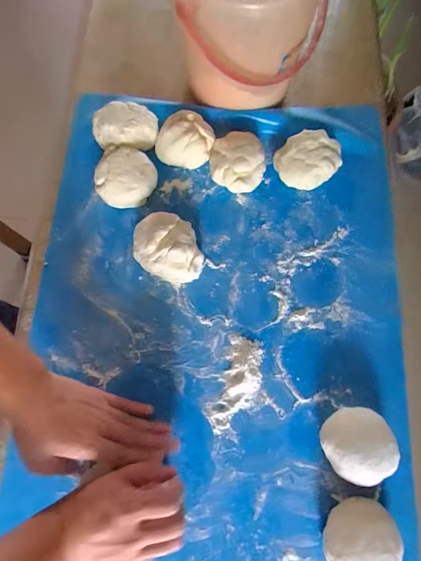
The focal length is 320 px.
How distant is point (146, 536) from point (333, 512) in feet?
0.689

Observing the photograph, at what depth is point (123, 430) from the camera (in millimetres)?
369

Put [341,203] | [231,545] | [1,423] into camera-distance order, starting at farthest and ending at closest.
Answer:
[341,203] > [1,423] > [231,545]

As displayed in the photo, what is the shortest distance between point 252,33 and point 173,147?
0.541 ft

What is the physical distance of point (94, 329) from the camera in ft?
1.436

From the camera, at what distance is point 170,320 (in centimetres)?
44.1

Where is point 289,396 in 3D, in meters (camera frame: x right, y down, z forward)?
(0.100, 0.148, 0.413)

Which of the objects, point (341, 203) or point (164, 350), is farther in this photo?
point (341, 203)

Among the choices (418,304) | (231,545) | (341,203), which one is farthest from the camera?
(418,304)

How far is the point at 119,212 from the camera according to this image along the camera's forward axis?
1.572ft

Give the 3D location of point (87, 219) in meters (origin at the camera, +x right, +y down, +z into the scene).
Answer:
(-0.181, -0.091, 0.477)

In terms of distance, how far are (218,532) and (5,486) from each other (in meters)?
0.265

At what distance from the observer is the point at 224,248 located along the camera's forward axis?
466 mm

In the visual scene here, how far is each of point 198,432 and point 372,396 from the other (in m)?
0.226

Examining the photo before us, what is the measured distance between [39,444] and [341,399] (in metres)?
0.349

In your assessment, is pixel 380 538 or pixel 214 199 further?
pixel 214 199

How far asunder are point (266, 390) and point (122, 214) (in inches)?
12.53

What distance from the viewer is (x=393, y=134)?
970 mm

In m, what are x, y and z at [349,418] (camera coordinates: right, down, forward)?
(0.163, 0.162, 0.379)

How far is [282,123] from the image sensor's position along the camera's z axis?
1.641 feet

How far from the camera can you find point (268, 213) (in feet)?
1.559

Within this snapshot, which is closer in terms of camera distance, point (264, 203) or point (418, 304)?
point (264, 203)

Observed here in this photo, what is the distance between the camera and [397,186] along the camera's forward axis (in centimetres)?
101.9
